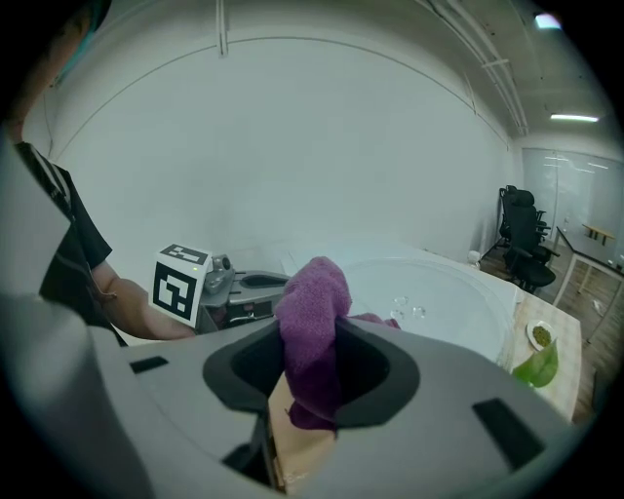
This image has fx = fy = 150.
From the spot at (268, 198), how far is the cloth at (314, 322) in centimetres? 63.0 centimeters
I want to know how far the spot at (268, 198) is from the camera. In centimetres, please. 61.8 centimeters
Depth estimate for the cloth at (314, 322), please. In centimetres, please. 7.3 centimeters
How far off is the spot at (292, 376) from whoever took this picture in centimetres? 7.6 centimeters
Looking at this photo, what's the depth of the spot at (333, 200) in centimetres? 69.8 centimeters
Who's farther from the camera here, the spot at (417, 192) or the spot at (343, 119)? the spot at (417, 192)
How far back from the lens is the spot at (292, 209) in centimetres? 65.9 centimeters
